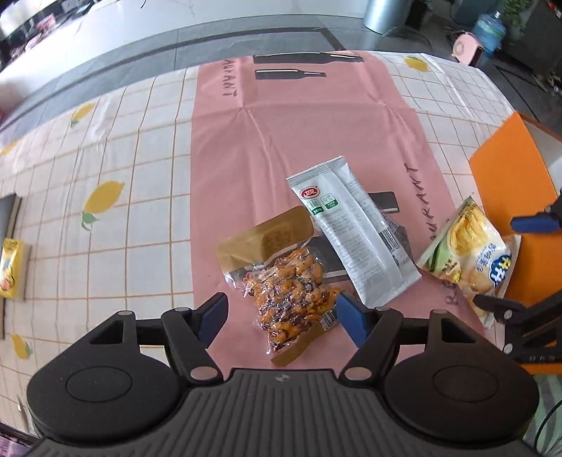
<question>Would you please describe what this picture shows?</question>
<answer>A black robotic gripper is over a table with a checked, lemon-patterned cover and a pink area, where a clear-fronted packet of brown items and a white packet lie, while another robot part is near a colourful packet and an orange box on the right.</answer>
<question>Work out how far the checked table at 140,176 is from the camera's viewpoint. Roughly is fine.</question>
<answer>approx. 10 inches</answer>
<question>How far back from the lens is the pink mat at 281,140? Roughly is fine.</question>
<answer>approx. 11 inches</answer>
<question>How far apart are the checked table at 140,176 and the pink mat at 281,140 in real space, point to point? Roughly is fine.</question>
<answer>approx. 6 inches</answer>
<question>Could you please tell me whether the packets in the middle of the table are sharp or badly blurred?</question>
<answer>The packets in the middle of the table look reasonably sharp.</answer>
<question>Depth reading at the spot at pixel 221,171? Roughly is fine.</question>
<answer>approx. 10 inches</answer>
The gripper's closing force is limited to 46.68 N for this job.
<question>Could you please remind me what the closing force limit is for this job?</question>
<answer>The closing force limit for this job is 46.68 N.</answer>
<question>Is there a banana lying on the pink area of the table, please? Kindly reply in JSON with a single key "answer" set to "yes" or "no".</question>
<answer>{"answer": "no"}</answer>
